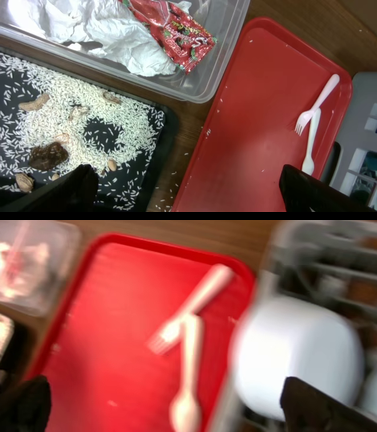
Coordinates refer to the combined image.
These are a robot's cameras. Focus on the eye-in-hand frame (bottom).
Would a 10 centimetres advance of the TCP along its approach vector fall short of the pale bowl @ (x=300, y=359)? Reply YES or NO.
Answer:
NO
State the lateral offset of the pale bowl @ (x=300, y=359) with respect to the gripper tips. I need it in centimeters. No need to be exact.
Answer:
10 centimetres to the right
